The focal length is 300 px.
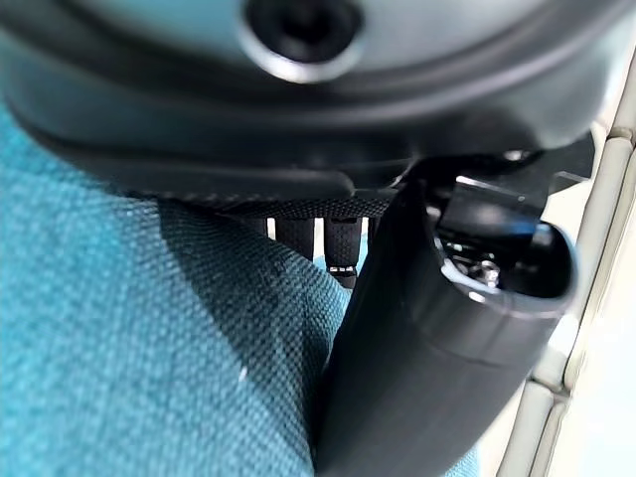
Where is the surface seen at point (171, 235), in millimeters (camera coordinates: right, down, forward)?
(-39, -4, 74)

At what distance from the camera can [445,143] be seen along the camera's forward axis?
2.37 inches

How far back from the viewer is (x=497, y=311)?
0.202ft

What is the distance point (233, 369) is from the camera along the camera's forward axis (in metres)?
0.08

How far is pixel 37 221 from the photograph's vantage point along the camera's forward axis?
0.06 meters

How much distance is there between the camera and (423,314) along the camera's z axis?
0.07 meters

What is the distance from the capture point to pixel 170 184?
0.212ft

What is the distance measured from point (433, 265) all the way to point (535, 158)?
0.03 m

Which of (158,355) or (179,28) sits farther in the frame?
(158,355)

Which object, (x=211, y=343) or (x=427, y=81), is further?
(x=211, y=343)

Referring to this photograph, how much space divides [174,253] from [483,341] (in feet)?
0.24

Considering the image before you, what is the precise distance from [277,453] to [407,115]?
8.6 centimetres

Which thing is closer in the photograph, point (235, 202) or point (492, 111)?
point (492, 111)

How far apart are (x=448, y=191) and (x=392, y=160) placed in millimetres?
16

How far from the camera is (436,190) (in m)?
0.07

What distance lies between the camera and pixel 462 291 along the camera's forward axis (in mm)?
62

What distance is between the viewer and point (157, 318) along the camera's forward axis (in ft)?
0.23

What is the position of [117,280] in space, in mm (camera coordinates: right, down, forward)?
(-47, 7, 67)

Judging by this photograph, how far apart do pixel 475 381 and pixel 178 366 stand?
0.07 metres

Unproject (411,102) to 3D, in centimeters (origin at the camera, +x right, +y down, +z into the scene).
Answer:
(1.4, -2.6, 5.4)

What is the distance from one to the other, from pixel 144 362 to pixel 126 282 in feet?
0.06
